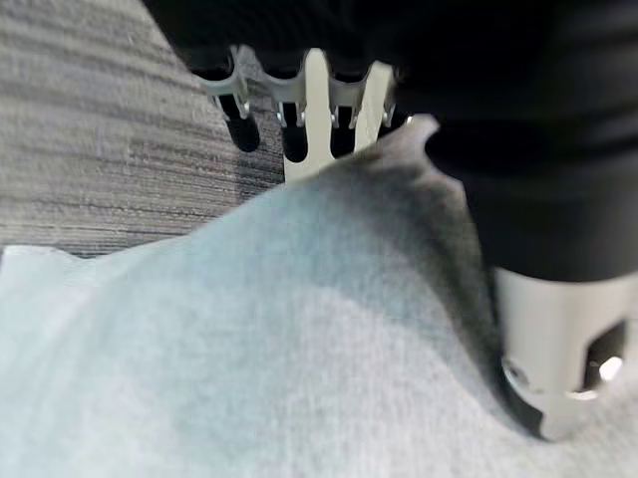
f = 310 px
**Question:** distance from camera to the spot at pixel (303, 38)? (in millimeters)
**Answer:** 69

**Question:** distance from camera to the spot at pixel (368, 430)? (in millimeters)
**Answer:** 76

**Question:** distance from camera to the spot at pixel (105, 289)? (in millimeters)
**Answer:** 153

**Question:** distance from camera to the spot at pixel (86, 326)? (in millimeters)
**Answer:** 144

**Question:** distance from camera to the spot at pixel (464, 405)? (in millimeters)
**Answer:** 82

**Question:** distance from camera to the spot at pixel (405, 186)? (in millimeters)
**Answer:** 112

